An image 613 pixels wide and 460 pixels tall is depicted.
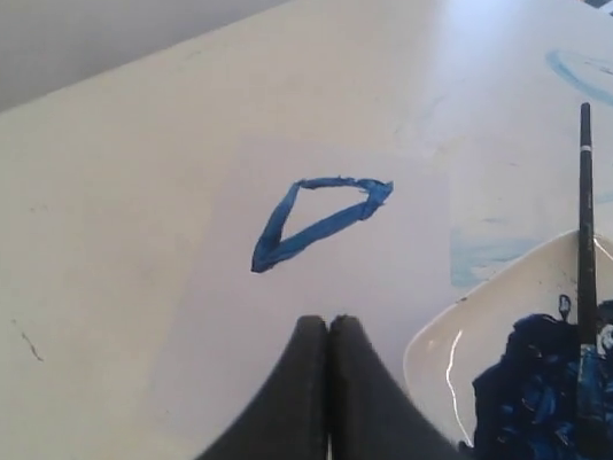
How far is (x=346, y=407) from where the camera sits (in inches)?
3.29

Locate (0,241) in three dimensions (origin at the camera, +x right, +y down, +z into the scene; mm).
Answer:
(-250, 9, 474)

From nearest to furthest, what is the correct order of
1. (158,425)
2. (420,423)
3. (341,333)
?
(420,423)
(341,333)
(158,425)

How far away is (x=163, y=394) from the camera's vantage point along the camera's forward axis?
39.1 cm

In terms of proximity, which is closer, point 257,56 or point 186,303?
point 186,303

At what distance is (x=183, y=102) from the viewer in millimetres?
590

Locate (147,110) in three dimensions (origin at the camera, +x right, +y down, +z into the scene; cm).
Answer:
(-16.2, -12.2, 58.0)

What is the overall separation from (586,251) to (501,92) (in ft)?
0.76

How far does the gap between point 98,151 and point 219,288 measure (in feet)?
0.66

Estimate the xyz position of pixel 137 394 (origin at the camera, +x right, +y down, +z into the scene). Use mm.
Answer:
(-114, 110, 391)

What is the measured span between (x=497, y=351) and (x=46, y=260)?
0.35 meters

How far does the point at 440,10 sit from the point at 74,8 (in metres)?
0.44

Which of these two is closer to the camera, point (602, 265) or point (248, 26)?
point (602, 265)

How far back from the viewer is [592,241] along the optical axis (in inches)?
17.91

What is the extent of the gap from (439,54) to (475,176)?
20.3cm

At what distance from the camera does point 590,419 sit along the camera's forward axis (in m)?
0.38

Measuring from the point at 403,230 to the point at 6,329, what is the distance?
1.034ft

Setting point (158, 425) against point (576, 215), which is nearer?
point (158, 425)

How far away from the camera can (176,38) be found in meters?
0.67

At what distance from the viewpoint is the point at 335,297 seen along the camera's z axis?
437mm

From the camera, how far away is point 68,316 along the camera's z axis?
1.412 ft

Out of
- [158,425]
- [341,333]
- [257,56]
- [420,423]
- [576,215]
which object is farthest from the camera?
[257,56]

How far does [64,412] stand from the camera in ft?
1.27
